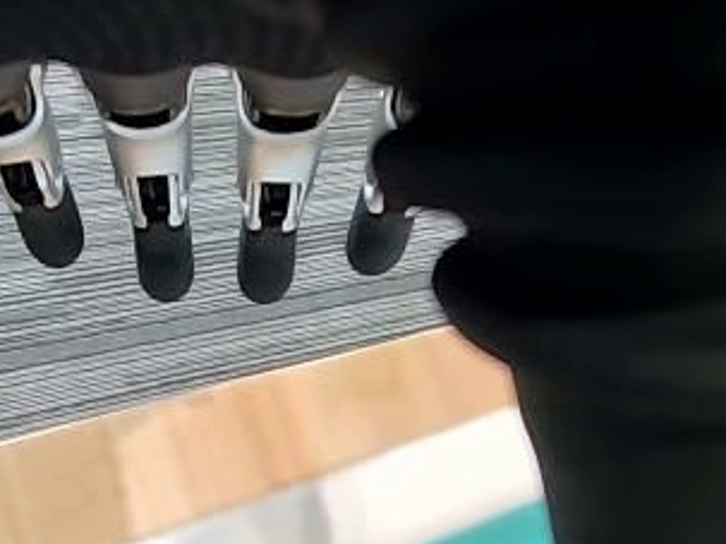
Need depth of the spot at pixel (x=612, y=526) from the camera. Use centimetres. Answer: 6.4
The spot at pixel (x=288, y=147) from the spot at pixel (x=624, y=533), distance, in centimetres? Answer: 10.7
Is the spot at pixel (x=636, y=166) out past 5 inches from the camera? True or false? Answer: false
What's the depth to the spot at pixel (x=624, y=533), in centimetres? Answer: 6.3
